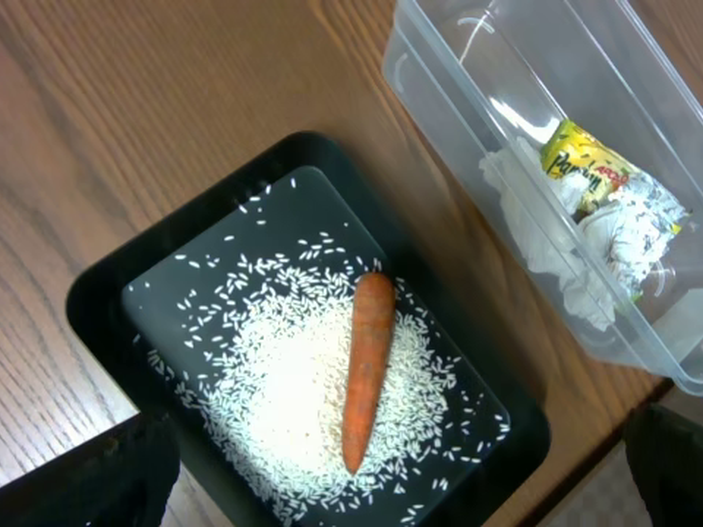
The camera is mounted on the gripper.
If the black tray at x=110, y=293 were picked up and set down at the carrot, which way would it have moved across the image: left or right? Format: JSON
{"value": "right"}

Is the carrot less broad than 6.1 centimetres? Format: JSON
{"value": true}

